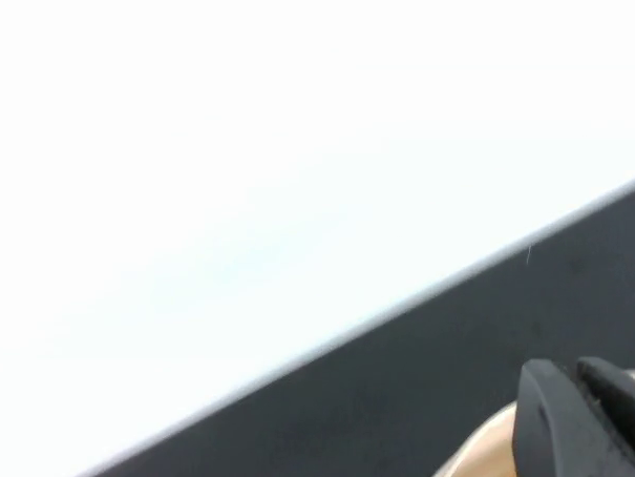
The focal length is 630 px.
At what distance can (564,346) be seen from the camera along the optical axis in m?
0.60

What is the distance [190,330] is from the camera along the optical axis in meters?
0.64

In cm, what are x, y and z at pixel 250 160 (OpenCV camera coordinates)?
(-6.1, -7.1, 57.2)

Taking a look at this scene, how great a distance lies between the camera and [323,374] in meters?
0.62

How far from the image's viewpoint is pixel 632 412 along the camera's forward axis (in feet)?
0.30

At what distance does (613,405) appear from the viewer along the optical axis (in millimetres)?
95

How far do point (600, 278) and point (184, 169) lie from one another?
1.358 feet

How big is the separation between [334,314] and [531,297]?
20.6cm

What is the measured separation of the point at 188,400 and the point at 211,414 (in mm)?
63

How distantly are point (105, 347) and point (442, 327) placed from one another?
0.33 metres

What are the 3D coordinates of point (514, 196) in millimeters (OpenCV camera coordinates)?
(219, -46, 708)

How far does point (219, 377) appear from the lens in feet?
2.23

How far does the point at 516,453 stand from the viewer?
0.11 m

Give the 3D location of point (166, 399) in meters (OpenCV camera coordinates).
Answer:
(-0.160, 0.171, 0.671)

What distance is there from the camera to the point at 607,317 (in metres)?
0.60

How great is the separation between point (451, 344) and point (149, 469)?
31.2cm

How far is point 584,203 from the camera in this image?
27.72 inches

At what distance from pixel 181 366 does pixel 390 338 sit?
21.9 cm
